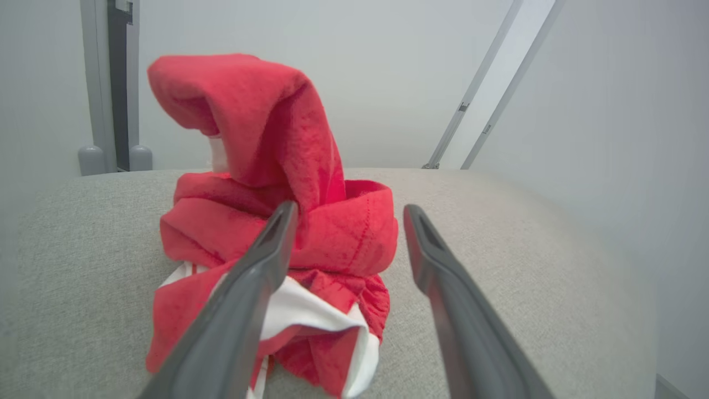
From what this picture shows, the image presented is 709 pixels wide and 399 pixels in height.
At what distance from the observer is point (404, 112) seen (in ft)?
3.024

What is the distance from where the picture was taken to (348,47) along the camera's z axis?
0.670 meters

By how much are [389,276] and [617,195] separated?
789mm

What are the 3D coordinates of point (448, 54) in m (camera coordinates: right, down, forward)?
(0.318, -0.471, 0.878)

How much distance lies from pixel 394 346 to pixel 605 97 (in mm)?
899

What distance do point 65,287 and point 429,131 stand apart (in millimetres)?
1066

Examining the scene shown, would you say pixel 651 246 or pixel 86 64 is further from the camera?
pixel 651 246

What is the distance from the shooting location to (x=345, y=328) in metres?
0.127

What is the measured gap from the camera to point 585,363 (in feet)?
0.825

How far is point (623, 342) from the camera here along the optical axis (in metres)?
0.302

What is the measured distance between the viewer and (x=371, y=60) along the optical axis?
2.396 ft

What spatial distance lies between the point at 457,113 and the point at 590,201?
55.8 cm

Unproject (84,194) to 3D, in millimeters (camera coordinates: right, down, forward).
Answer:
(-271, -3, 265)

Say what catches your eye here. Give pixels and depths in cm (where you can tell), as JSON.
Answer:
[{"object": "seat", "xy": [498, 249], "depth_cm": 38.4}, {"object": "clothing", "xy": [266, 144]}]

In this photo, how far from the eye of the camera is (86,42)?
0.408m

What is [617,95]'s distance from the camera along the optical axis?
0.667 metres

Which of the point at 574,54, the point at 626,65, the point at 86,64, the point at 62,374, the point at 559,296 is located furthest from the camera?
the point at 574,54

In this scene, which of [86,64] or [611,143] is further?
[611,143]
